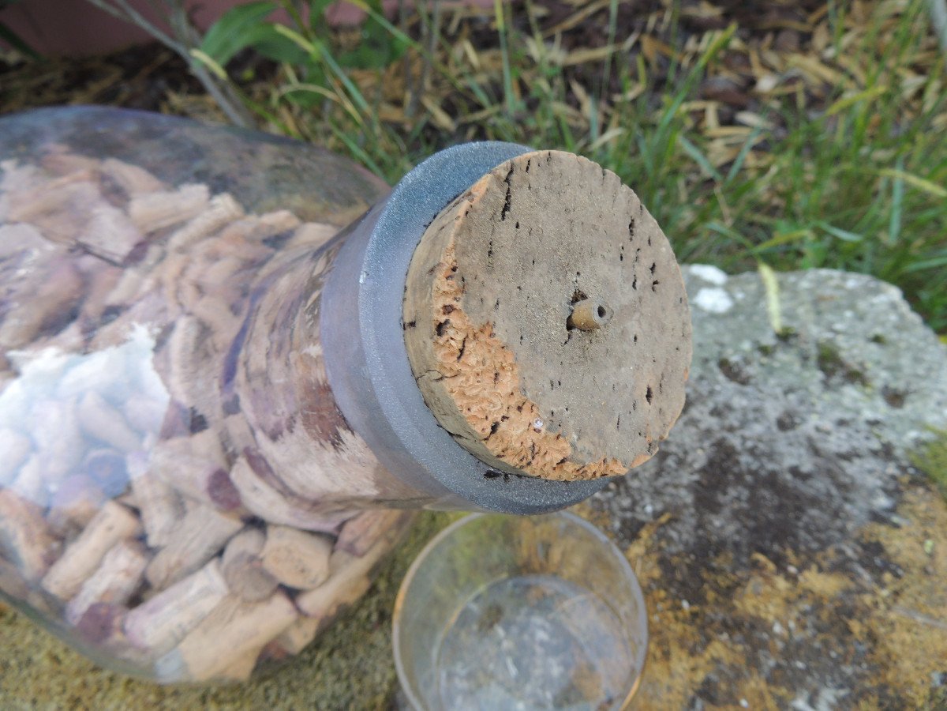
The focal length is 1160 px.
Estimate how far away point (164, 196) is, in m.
0.415
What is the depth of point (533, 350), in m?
0.306
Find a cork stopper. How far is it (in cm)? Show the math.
Location: (548, 321)
Edge pixels: (514, 159), (585, 478)
Span in pixels = √((585 − 514)² + (478 − 159)²) = 327 px
Actual span ≈ 8.7 cm
Distance = focal length × actual span / span in pixels = 1160 × 8.7 / 327 = 30.9 cm
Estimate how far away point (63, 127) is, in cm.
44.3
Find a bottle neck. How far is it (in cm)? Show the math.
Location: (301, 402)
Edge pixels: (273, 262), (330, 516)
Span in pixels = √((330 − 273)² + (516 − 262)²) = 260 px
Actual span ≈ 8.1 cm
Distance = focal length × actual span / span in pixels = 1160 × 8.1 / 260 = 36.1 cm
